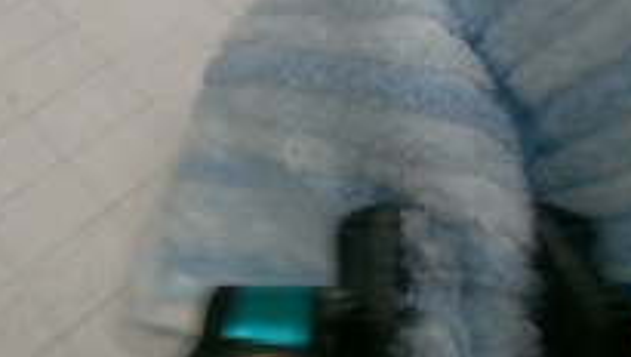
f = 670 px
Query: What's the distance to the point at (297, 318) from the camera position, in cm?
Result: Approximately 7.6 cm.
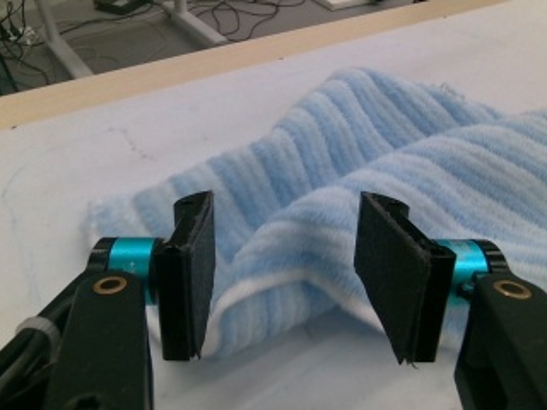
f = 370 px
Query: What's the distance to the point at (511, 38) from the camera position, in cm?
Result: Approximately 36.6 cm.
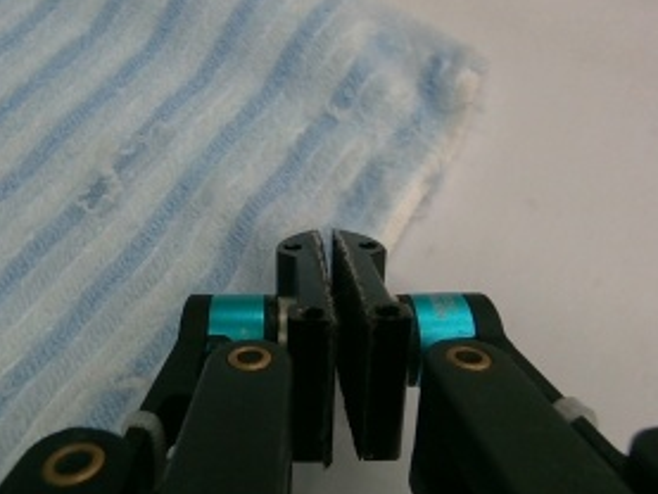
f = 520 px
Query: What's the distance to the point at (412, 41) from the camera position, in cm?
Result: Approximately 15.7 cm.
